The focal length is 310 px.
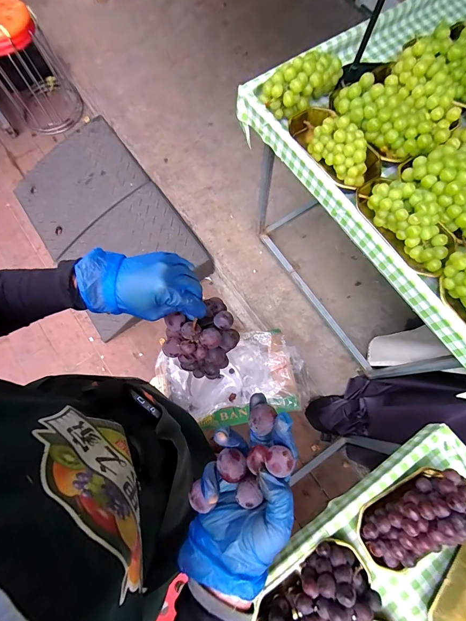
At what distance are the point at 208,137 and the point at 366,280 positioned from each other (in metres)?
0.980

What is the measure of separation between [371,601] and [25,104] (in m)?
2.456

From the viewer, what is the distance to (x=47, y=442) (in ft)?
0.752

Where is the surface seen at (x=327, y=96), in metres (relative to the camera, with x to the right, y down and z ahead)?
(0.222, -0.506, 0.731)

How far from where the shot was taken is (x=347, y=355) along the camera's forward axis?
3.888 ft

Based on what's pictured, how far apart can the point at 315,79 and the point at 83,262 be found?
648mm

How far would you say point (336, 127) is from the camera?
0.620m

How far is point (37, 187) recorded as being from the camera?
1510 millimetres

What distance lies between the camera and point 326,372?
1167 mm

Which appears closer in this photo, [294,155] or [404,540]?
[404,540]

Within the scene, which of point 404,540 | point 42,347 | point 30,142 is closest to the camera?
point 404,540

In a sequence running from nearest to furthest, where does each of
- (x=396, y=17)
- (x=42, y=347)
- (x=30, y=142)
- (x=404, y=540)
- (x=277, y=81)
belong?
(x=404, y=540), (x=277, y=81), (x=396, y=17), (x=42, y=347), (x=30, y=142)

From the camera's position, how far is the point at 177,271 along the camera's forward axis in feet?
1.079

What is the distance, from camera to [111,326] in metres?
1.353

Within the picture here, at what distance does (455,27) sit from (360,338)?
36.48 inches

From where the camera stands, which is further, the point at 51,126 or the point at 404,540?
the point at 51,126

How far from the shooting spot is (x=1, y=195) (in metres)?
1.549

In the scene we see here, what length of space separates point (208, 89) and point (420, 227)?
158.1 centimetres

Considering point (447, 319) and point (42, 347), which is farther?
point (42, 347)

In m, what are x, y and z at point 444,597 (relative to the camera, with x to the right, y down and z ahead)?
(0.420, 0.569, 0.601)

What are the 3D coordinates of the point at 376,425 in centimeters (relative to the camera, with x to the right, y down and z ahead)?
(47.0, 37.7, 99.7)

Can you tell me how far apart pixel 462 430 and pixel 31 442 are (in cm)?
85.1

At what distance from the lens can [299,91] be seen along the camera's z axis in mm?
655
